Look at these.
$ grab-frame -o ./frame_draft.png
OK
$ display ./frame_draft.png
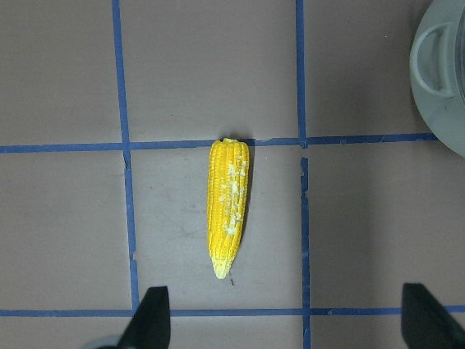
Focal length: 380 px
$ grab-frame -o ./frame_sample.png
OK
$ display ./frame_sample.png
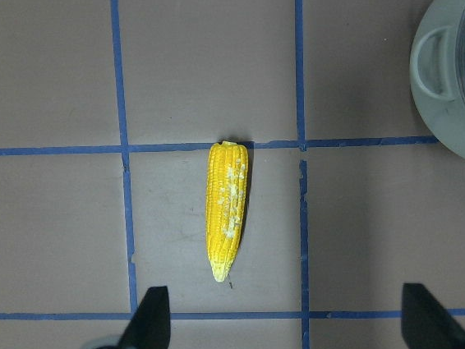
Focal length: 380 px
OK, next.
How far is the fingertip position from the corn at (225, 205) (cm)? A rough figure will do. 31 cm
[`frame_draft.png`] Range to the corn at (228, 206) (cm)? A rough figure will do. 47 cm
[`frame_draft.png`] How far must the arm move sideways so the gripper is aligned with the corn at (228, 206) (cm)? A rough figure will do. left: 5 cm
